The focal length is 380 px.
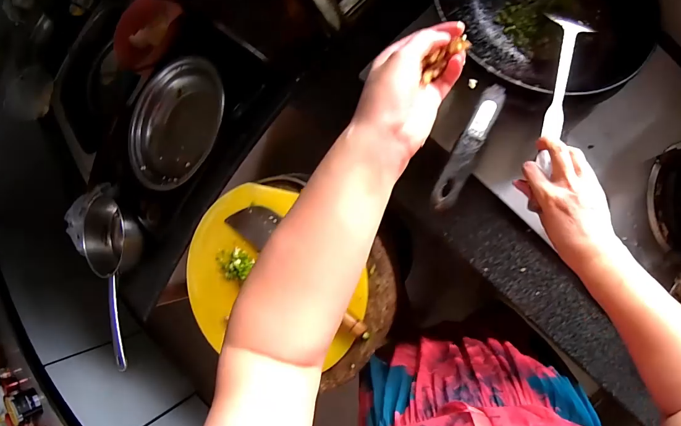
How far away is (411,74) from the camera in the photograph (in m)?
0.274

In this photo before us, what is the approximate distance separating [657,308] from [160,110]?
30.89 inches

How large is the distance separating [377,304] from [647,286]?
16.80 inches

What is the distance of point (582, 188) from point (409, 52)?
0.699 ft

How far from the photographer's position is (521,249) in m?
0.531

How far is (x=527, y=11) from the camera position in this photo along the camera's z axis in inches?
18.82

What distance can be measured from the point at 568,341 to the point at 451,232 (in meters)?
0.264

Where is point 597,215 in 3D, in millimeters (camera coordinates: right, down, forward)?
(249, -2, 313)

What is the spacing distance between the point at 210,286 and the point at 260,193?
0.663ft

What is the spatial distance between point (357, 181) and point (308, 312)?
10.7cm

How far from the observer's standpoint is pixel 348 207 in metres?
0.287

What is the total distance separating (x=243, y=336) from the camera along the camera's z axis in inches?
11.50

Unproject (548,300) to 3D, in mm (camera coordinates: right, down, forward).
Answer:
(318, 134, 516)

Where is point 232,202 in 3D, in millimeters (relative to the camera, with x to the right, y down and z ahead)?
(-199, -22, 681)

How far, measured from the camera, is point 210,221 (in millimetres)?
691

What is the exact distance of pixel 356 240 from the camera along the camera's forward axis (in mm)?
303

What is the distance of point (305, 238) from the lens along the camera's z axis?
0.943 ft

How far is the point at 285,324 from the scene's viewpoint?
28.9 cm
